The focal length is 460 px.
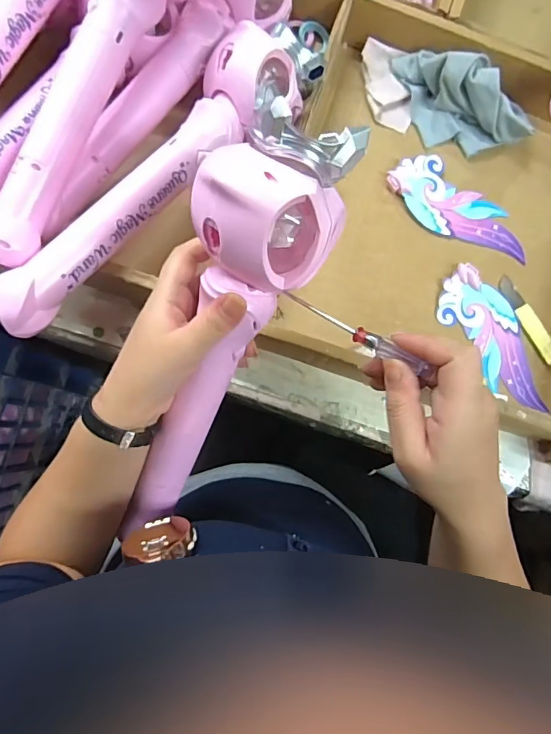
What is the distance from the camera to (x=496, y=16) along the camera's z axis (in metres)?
0.542

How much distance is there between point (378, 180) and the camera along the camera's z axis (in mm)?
508

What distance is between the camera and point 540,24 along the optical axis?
0.543 meters

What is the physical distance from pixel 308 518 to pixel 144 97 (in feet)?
1.349

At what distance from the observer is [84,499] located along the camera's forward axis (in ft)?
1.106

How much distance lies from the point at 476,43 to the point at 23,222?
46.8cm

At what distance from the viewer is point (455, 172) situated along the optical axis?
512mm

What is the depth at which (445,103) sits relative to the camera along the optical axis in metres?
0.507

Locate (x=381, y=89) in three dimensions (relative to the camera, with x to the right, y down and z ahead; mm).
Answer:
(118, -302, 516)

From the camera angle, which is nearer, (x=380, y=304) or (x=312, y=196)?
(x=312, y=196)

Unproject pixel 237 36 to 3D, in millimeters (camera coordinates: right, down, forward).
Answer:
(-32, -284, 415)

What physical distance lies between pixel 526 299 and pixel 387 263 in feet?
0.529

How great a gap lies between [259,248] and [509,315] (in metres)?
0.342

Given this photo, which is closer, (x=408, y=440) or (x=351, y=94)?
(x=408, y=440)

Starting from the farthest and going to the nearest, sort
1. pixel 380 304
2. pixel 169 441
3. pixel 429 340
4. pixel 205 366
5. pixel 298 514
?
1. pixel 380 304
2. pixel 298 514
3. pixel 169 441
4. pixel 205 366
5. pixel 429 340

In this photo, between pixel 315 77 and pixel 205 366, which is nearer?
pixel 205 366

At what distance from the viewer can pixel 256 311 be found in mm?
305

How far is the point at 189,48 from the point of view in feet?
1.428

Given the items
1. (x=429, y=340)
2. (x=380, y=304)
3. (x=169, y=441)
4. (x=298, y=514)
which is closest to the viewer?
(x=429, y=340)

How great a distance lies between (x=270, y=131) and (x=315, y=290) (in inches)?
9.36

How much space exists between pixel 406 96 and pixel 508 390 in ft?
1.116

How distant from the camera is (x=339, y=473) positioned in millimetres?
542

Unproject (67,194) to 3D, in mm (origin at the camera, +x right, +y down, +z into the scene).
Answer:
(-178, -147, 414)
